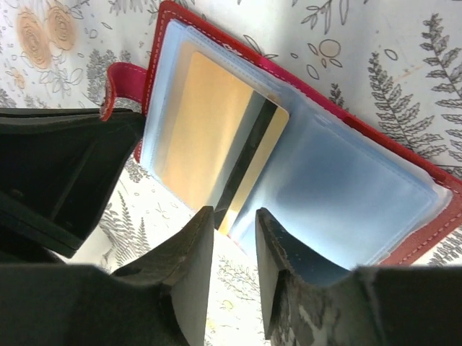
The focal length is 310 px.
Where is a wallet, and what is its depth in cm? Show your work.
Position in the image: (251, 145)
Edge pixels: (113, 64), (417, 258)
Size in pixels = sqrt((417 - 113)^2 + (258 - 64)^2) = 361 px
Real size ≈ 17.3 cm
Depth = focal length * real size / size in pixels = 310 * 17.3 / 361 = 14.9 cm
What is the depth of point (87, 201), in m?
0.161
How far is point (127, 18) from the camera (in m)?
0.168
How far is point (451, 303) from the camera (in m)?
0.031
